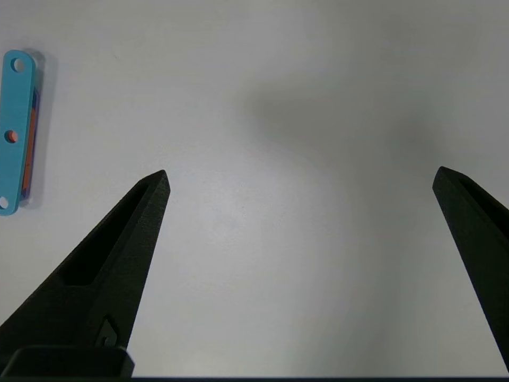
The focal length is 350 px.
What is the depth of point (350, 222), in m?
0.268
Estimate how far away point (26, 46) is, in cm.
24.4
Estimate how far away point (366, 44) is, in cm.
24.5
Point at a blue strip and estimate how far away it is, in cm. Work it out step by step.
Position in the image: (16, 78)
Edge pixels: (3, 214), (21, 51)
Size in the image = √((21 − 3)² + (214 − 51)²) = 164 px
True size ≈ 11.8 cm
Distance = focal length × true size ÷ size in the image = 350 × 11.8 ÷ 164 = 25.2 cm
